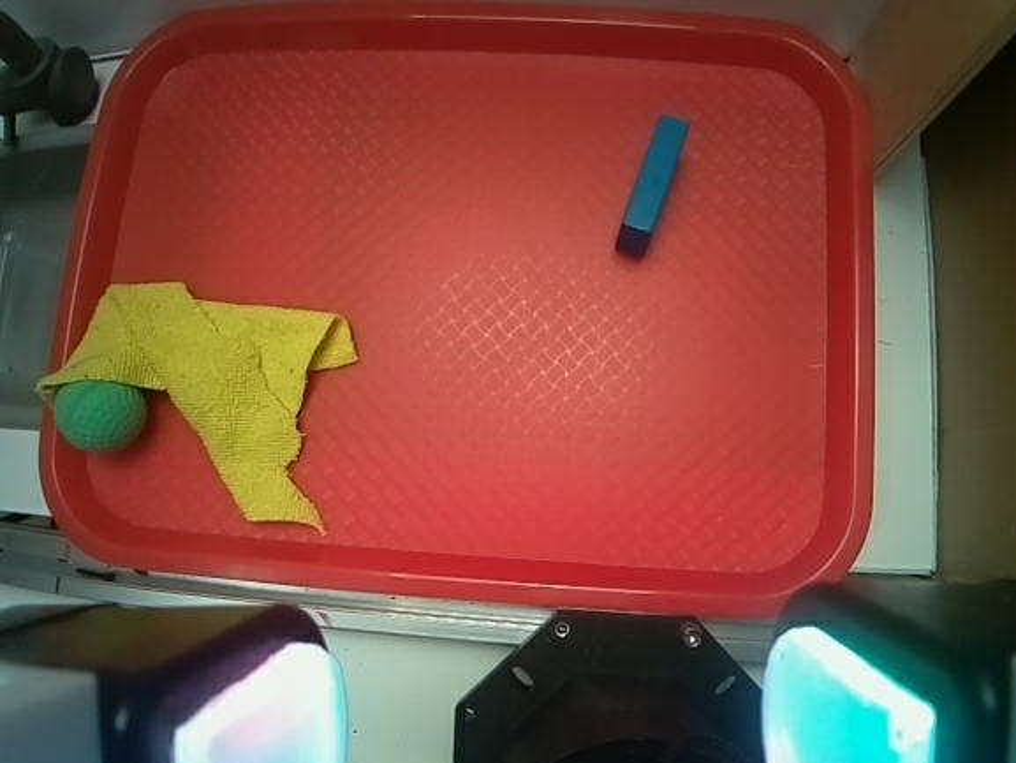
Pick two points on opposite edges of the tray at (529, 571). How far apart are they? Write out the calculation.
True span ≈ 41.7 cm
Opposite edges: (65, 276), (872, 326)
Span in pixels = √((872 − 65)² + (326 − 276)²) = 809 px
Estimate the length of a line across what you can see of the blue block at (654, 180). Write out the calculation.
True span ≈ 7.3 cm
Opposite edges: (627, 257), (677, 119)
Span in pixels = √((677 − 627)² + (257 − 119)²) = 147 px
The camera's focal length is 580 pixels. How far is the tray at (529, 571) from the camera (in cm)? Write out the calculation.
Depth = focal length × true span ÷ span in pixels = 580 × 41.7 ÷ 809 = 29.9 cm
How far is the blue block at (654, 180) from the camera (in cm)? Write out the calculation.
Depth = focal length × true span ÷ span in pixels = 580 × 7.3 ÷ 147 = 28.8 cm
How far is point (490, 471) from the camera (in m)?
0.289
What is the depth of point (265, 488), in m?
0.287
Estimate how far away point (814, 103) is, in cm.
30.6
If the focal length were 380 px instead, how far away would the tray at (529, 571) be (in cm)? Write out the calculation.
Depth = focal length × true span ÷ span in pixels = 380 × 41.7 ÷ 809 = 19.6 cm
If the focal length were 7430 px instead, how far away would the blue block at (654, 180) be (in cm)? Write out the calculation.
Depth = focal length × true span ÷ span in pixels = 7430 × 7.3 ÷ 147 = 369.0 cm
